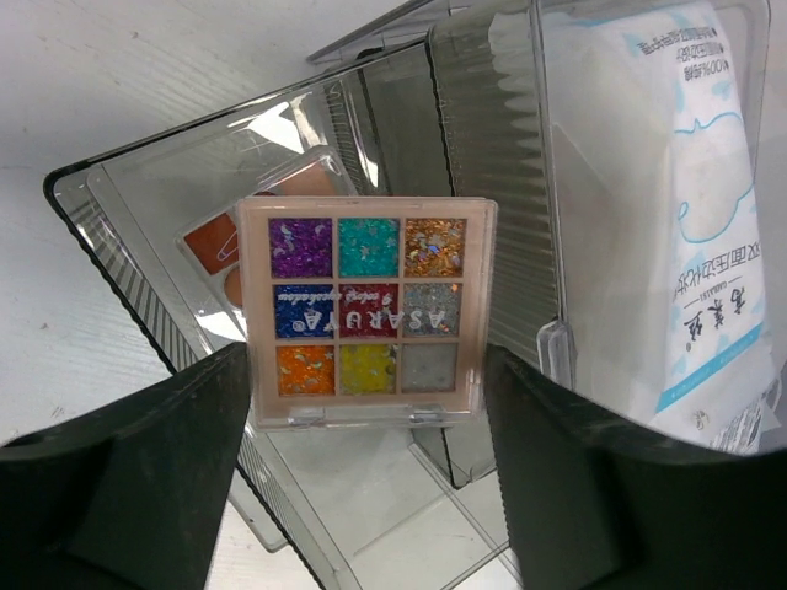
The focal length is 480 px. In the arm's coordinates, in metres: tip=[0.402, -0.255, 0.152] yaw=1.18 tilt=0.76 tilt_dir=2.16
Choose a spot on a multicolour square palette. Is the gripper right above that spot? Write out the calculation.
Multicolour square palette: pixel (365, 310)
Where the gripper would land: (366, 354)
Gap right in the picture ≈ -0.005 m
Gap up in the picture ≈ 0.018 m
Picture right, in the arm's axes = (cos(yaw), sin(yaw)) = (cos(1.18), sin(1.18)) = (0.381, 0.925)
Picture up, in the arm's axes = (-sin(yaw), cos(yaw)) = (-0.925, 0.381)
Move = gap right · picture right + gap up · picture up = -0.005 · (0.381, 0.925) + 0.018 · (-0.925, 0.381) = (-0.019, 0.002) m
Target = tip + move = (0.402, -0.255) + (-0.019, 0.002) = (0.383, -0.253) m
Distance to move = √((-0.019)² + 0.002²) = 0.019 m
Lined up (within 0.02 m)? 0.019 < 0.02, so yes
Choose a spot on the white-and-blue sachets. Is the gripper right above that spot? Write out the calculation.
White-and-blue sachets: pixel (689, 221)
Where the gripper would land: (366, 354)
Gap right in the picture ≈ 0.092 m
Gap up in the picture ≈ 0.040 m
Picture right, in the arm's axes = (cos(yaw), sin(yaw)) = (cos(1.18), sin(1.18)) = (0.381, 0.925)
Picture up, in the arm's axes = (-sin(yaw), cos(yaw)) = (-0.925, 0.381)
Move = gap right · picture right + gap up · picture up = 0.092 · (0.381, 0.925) + 0.040 · (-0.925, 0.381) = (-0.002, 0.100) m
Target = tip + move = (0.402, -0.255) + (-0.002, 0.100) = (0.400, -0.155) m
Distance to move = √((-0.002)² + 0.100²) = 0.100 m
Lined up (within 0.02 m)? 0.100 ≥ 0.02, so no
